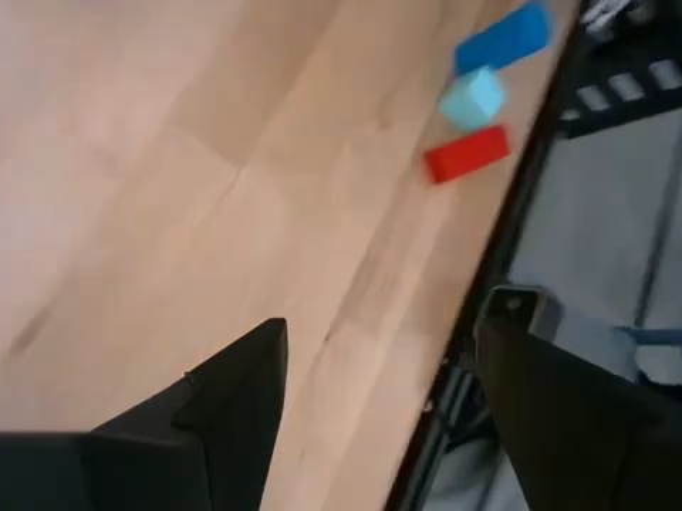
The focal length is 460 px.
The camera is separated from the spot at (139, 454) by 46mm.
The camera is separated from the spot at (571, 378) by 74mm.
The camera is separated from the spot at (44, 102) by 217mm.
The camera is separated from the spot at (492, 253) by 382mm.
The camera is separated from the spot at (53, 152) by 219mm.
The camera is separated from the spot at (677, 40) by 548mm.
